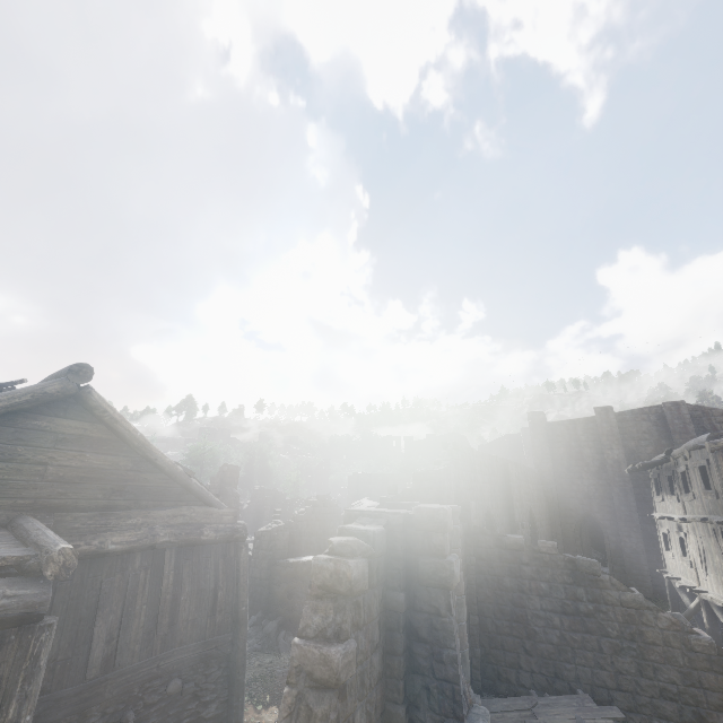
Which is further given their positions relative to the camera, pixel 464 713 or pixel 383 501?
pixel 383 501

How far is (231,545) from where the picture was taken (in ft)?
31.3

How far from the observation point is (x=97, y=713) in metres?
6.66

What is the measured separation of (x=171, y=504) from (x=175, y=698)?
3.93 metres

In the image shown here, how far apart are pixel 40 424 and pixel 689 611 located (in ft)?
83.7

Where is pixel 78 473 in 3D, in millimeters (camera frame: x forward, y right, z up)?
(7312, -5724, -2274)

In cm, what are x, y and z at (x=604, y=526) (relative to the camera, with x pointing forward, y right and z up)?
(2645, 1781, -1211)

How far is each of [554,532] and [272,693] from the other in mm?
23643

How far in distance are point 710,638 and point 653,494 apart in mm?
10800

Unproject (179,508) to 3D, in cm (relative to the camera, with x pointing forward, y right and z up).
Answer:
(871, -440, -355)

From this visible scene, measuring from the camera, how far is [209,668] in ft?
27.6

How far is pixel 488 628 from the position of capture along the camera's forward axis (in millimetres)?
13648

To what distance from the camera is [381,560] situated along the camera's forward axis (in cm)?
676

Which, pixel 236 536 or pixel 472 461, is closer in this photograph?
pixel 236 536

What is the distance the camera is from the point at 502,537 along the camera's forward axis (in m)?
14.5

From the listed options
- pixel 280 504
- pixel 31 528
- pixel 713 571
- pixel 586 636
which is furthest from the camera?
pixel 280 504

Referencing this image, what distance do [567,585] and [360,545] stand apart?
1147 centimetres

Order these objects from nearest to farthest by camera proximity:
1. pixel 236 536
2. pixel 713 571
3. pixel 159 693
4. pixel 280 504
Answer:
pixel 159 693 → pixel 236 536 → pixel 713 571 → pixel 280 504

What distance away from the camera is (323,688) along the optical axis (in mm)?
4801

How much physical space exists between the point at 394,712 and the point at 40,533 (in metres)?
6.47

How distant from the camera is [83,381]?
729cm

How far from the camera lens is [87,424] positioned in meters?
7.52

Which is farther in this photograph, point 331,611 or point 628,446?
point 628,446
